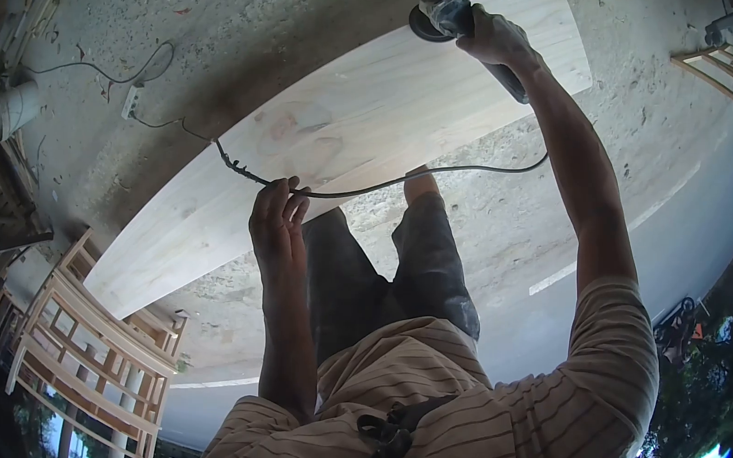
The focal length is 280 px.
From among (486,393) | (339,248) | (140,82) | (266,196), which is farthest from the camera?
(140,82)

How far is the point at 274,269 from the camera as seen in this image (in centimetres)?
35.3

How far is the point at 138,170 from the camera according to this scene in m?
1.024

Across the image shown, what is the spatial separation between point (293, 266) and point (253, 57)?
0.858 meters

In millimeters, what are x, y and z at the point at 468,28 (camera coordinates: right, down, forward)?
(165, -315, 347)

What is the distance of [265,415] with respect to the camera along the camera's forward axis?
28.7cm

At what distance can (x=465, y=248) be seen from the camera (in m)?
1.467

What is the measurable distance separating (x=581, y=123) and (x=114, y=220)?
2.039 meters

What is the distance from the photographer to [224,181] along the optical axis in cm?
64.7

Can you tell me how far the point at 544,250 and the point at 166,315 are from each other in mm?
2737

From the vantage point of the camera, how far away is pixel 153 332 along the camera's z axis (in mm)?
1921

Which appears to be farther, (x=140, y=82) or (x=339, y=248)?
(x=140, y=82)

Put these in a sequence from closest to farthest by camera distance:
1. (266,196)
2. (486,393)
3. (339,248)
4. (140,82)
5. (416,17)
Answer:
(486,393), (266,196), (416,17), (339,248), (140,82)

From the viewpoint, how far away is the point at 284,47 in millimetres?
815

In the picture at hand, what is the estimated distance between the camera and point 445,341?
462mm

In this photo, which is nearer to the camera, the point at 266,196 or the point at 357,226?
the point at 266,196

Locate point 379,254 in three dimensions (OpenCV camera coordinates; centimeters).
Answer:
(6.8, 12.9, 144.7)

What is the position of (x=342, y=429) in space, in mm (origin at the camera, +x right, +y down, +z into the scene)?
(-22, 194, 223)

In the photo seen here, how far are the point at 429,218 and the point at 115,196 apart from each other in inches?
62.71

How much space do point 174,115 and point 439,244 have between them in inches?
43.40

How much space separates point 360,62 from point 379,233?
0.934 meters

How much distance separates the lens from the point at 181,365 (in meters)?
2.380

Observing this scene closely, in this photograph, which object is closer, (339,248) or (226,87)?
(339,248)
